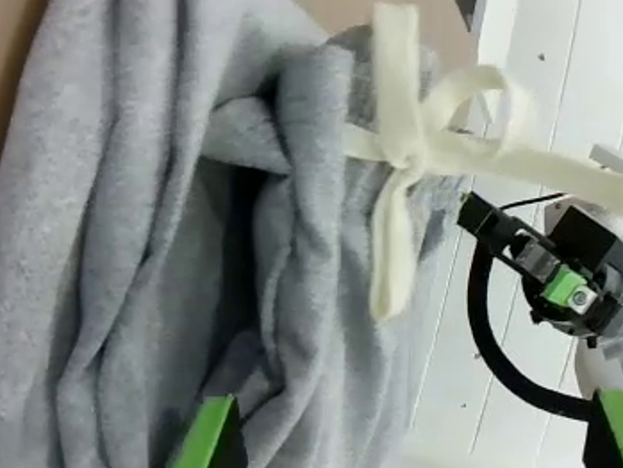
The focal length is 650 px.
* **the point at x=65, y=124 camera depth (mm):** 130
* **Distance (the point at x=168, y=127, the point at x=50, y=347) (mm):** 61
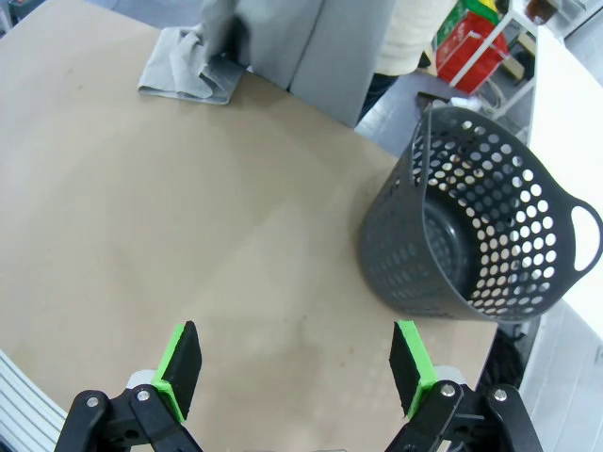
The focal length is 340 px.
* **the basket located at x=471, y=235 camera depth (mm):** 502
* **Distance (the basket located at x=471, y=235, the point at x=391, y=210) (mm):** 240
